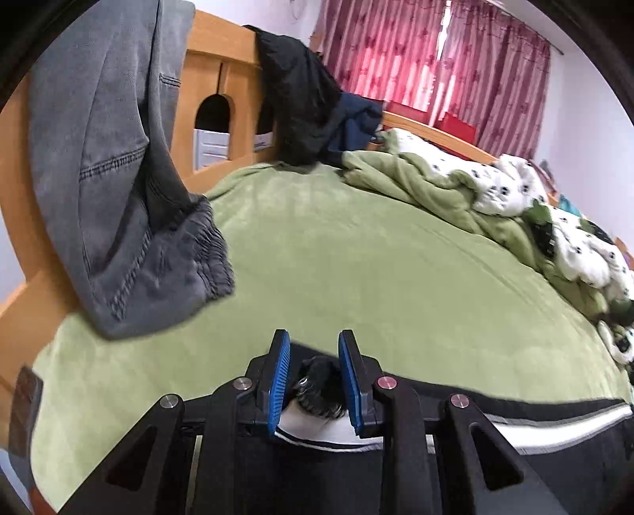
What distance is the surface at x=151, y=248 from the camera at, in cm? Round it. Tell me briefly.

The surface at x=151, y=248 lies at roughly 28 centimeters from the camera.

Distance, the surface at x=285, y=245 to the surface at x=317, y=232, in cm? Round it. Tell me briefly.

The surface at x=285, y=245 and the surface at x=317, y=232 sit about 8 centimeters from each other.

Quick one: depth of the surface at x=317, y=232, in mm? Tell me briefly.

In this image, the depth of the surface at x=317, y=232 is roughly 429 millimeters.

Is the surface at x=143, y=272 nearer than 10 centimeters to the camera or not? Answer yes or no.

no

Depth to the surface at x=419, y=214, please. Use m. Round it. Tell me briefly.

The camera is separated from the surface at x=419, y=214 by 0.62 meters.

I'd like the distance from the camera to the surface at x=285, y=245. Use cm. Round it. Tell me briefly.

Along the camera's viewing axis, the surface at x=285, y=245 is 38 centimeters out.

